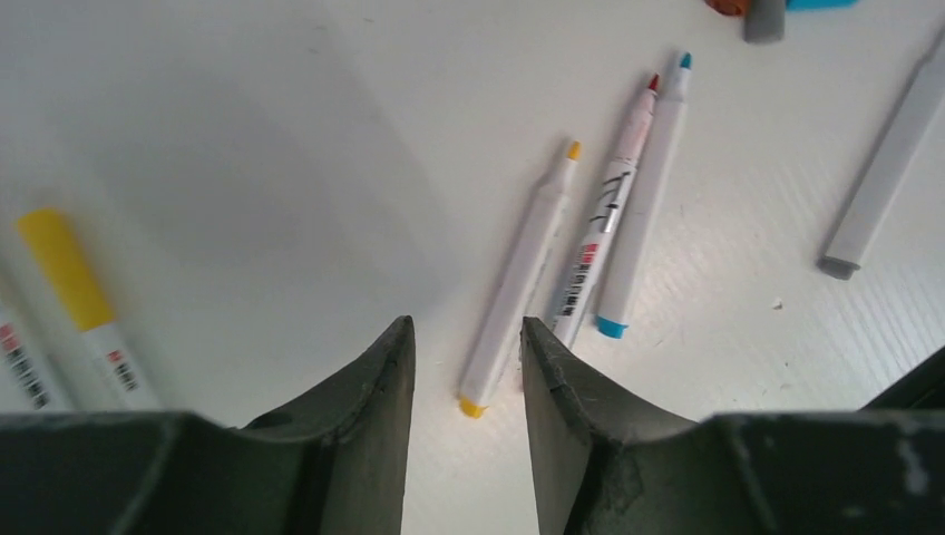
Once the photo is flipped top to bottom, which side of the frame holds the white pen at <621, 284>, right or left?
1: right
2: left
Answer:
1
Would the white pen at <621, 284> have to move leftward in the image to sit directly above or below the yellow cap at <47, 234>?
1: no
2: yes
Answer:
2
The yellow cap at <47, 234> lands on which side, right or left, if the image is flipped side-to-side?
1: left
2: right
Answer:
2
